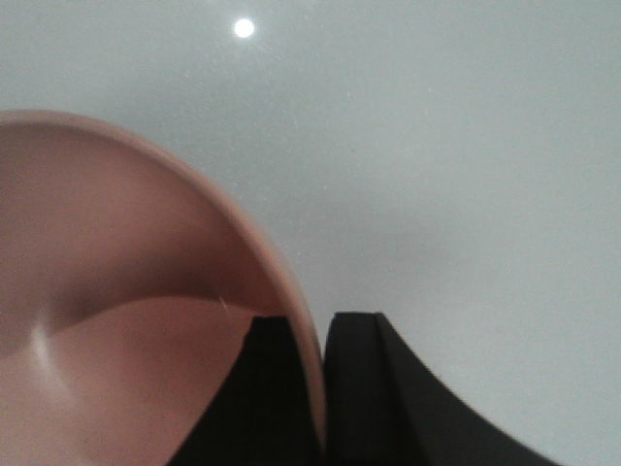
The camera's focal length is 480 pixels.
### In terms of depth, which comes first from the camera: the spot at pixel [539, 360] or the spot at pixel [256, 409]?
Checking the spot at pixel [539, 360] against the spot at pixel [256, 409], the one with less depth is the spot at pixel [256, 409].

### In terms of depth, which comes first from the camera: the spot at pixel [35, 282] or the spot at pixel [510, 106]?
Checking the spot at pixel [35, 282] against the spot at pixel [510, 106], the one with less depth is the spot at pixel [35, 282].

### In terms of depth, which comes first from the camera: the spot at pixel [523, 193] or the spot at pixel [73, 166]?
Checking the spot at pixel [523, 193] against the spot at pixel [73, 166], the one with less depth is the spot at pixel [73, 166].

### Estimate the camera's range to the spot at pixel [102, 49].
As far as I can tell, the spot at pixel [102, 49] is 24.1 cm from the camera.

